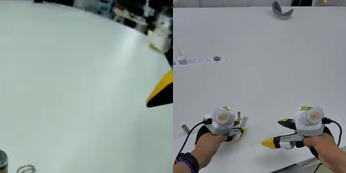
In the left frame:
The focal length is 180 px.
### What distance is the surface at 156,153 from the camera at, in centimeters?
About 21.7 centimeters.

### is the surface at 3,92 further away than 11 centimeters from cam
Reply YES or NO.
YES.

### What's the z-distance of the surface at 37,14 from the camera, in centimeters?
About 77.8 centimeters.

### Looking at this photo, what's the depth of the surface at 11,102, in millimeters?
About 203 millimeters.

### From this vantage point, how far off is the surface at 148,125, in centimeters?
About 26.6 centimeters.

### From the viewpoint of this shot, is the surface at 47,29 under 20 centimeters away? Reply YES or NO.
NO.

